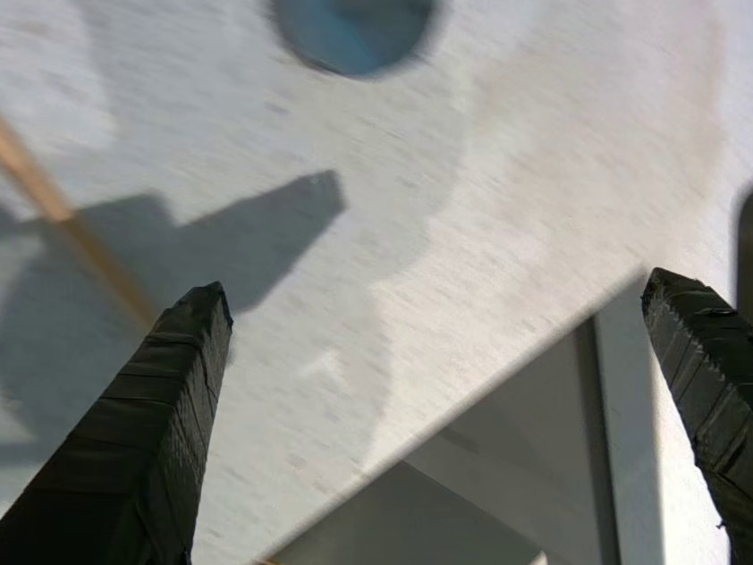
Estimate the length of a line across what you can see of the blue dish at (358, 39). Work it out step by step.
Actual size ~ 4.2 cm
Endpoints: (283, 39), (424, 39)
Size in pixels = 424 - 283 = 141 px
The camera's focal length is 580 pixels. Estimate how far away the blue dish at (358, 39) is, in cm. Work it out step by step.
Distance from the camera = focal length * actual size / size in pixels = 580 * 4.2 / 141 = 17.3 cm
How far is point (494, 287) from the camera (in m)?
0.24
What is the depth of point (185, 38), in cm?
15.2
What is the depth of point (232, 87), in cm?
16.2
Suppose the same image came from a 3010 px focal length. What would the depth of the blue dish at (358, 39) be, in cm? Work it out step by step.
Distance from the camera = focal length * actual size / size in pixels = 3010 * 4.2 / 141 = 89.7 cm
